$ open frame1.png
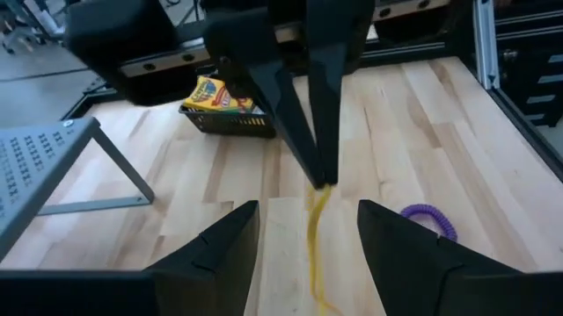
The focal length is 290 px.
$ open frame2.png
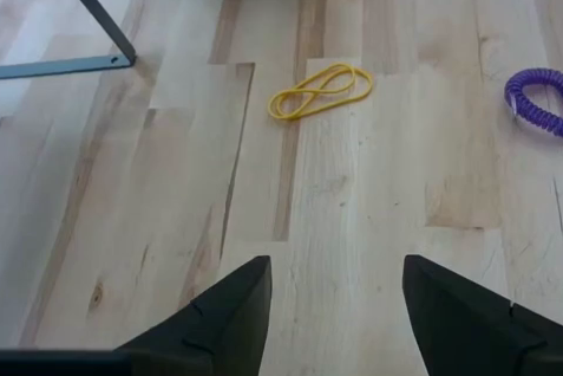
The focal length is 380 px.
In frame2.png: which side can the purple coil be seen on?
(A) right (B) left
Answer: A
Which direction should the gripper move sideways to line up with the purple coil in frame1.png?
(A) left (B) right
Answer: B
